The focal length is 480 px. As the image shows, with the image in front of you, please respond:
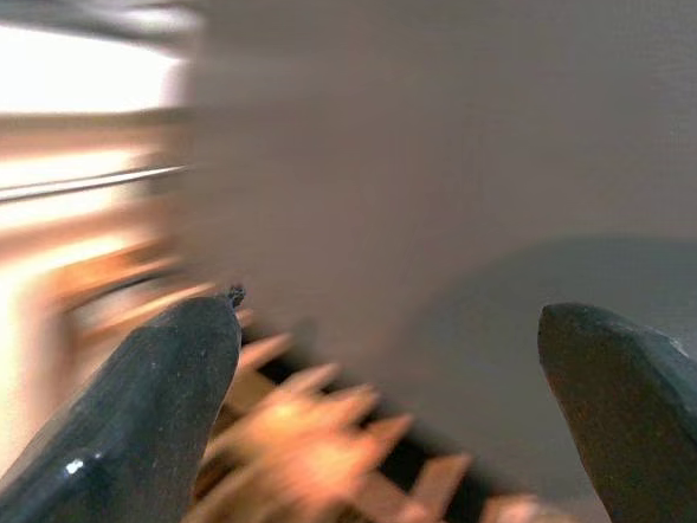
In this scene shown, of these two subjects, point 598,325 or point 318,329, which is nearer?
point 598,325

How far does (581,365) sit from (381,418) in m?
0.28

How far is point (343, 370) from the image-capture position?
1.204 ft

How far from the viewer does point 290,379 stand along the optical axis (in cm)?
36.5

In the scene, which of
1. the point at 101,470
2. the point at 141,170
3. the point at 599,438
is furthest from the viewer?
the point at 141,170

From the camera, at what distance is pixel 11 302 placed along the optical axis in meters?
0.38

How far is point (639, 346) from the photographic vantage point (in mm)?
72

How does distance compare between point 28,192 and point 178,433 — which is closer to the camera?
point 178,433

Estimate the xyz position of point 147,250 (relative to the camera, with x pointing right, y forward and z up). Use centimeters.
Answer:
(-18.8, 44.9, 1.0)

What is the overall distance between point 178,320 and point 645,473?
75 mm

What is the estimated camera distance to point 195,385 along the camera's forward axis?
7.5 centimetres

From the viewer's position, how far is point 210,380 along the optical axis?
0.08 meters

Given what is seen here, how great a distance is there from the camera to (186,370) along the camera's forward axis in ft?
0.23

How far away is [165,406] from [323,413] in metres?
0.29

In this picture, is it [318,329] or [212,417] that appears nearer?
[212,417]

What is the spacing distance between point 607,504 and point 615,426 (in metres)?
0.01

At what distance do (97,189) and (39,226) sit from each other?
0.05m

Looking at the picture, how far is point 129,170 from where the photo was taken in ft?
1.38

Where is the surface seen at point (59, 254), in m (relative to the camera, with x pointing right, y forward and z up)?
(-0.242, 0.400, 0.005)

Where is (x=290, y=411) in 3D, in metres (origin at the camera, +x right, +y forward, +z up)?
(-0.041, 0.337, -0.106)

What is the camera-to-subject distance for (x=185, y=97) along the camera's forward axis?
0.37 meters

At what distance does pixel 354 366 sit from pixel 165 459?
0.30m

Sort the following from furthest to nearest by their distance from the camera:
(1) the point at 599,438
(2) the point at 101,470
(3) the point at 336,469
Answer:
(3) the point at 336,469 → (1) the point at 599,438 → (2) the point at 101,470
